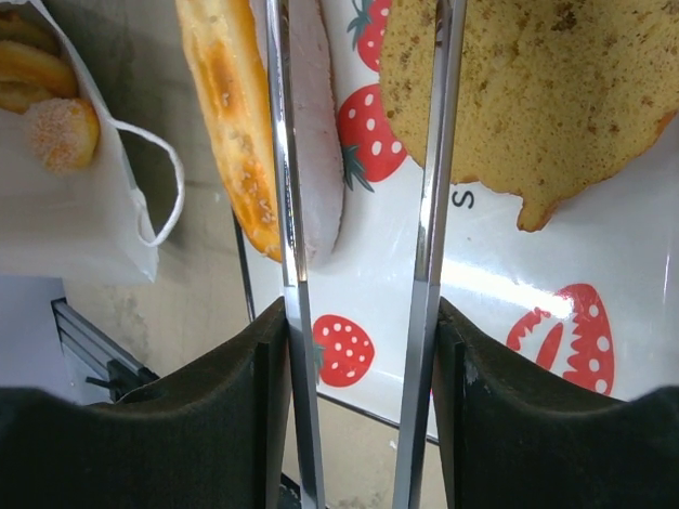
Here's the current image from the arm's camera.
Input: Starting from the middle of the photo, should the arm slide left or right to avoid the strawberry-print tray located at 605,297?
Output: left
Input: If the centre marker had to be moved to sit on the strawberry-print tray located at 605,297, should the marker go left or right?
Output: right
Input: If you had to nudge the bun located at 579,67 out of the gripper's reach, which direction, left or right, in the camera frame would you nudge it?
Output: right
